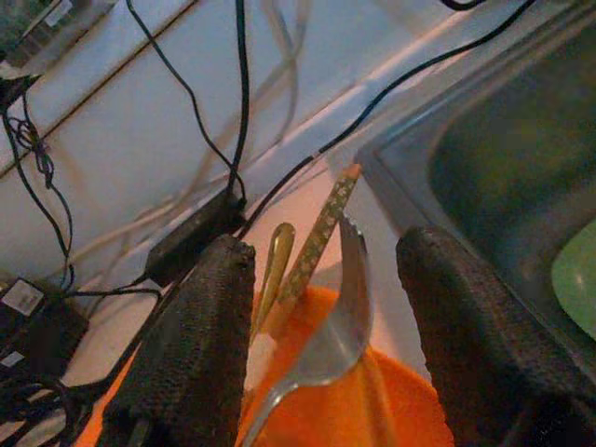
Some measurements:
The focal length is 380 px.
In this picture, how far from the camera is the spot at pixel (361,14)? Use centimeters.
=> I'd estimate 37.6 centimeters.
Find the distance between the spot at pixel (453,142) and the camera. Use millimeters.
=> It's 328 millimeters away.
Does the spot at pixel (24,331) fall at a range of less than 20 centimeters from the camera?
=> no
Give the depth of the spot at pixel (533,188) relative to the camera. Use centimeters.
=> The camera is 36.3 centimeters from the spot at pixel (533,188).
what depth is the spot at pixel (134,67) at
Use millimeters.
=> Maybe 367 millimeters.
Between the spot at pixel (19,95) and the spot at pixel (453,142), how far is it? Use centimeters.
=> 41.9 centimeters
